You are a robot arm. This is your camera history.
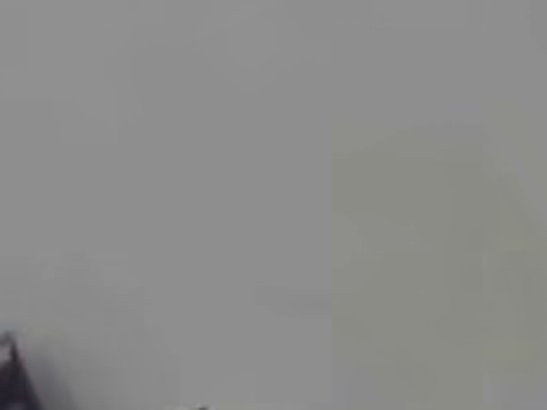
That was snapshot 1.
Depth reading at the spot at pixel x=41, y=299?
81.3 cm
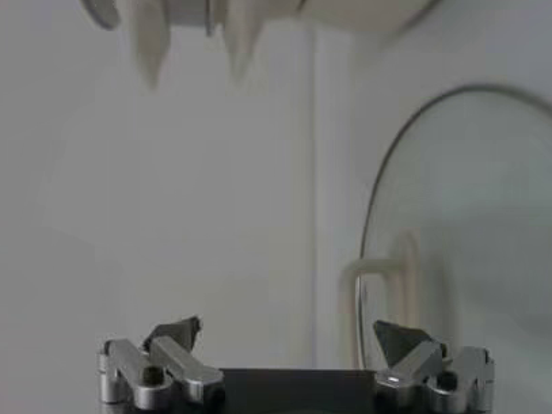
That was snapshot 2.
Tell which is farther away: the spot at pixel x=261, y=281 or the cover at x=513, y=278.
the spot at pixel x=261, y=281
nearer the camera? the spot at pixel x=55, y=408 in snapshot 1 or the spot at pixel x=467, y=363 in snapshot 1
the spot at pixel x=467, y=363 in snapshot 1
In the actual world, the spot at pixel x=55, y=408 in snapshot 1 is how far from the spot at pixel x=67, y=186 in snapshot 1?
22.6 cm
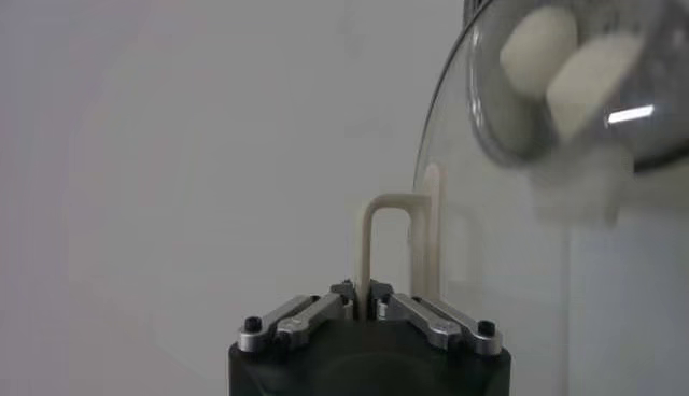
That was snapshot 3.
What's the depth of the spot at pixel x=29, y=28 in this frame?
63.1 cm
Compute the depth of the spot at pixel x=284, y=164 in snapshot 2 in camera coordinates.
59.7 cm
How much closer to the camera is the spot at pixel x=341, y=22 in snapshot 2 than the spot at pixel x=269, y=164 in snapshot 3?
26.9 cm
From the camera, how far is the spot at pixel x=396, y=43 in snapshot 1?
69.1 cm
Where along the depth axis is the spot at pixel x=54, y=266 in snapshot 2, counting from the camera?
55.3 cm
